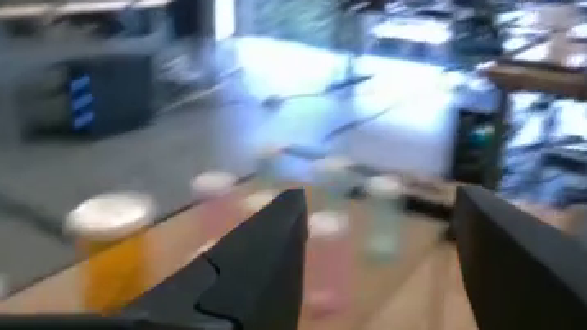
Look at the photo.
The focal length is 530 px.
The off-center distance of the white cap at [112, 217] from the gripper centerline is 14.0 cm to the left.
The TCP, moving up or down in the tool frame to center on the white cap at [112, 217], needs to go 10.6 cm down.
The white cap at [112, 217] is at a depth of 31.3 cm.
